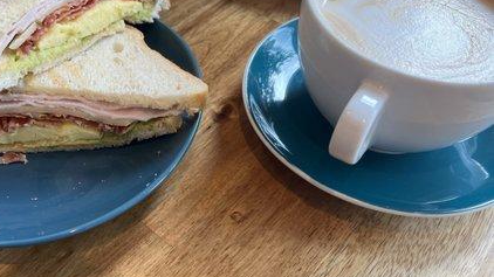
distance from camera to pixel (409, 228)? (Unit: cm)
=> 40.4 cm
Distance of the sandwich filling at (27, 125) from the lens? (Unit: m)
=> 0.431 m
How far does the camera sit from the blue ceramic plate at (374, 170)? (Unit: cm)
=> 40.8 cm
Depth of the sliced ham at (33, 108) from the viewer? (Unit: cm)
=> 43.6 cm
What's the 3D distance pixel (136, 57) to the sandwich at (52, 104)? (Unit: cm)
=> 5.0 cm
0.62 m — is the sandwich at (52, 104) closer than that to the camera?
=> yes
